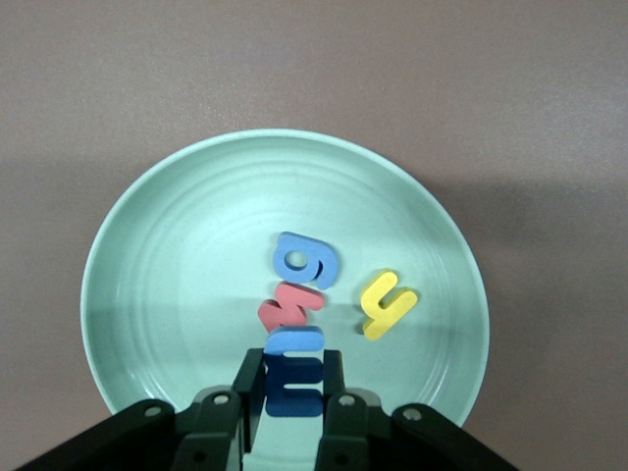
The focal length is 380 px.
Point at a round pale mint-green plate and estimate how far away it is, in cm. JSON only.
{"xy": [180, 277], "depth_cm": 20.6}
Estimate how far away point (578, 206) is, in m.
0.188
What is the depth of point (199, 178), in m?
0.186
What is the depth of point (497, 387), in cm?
21.0
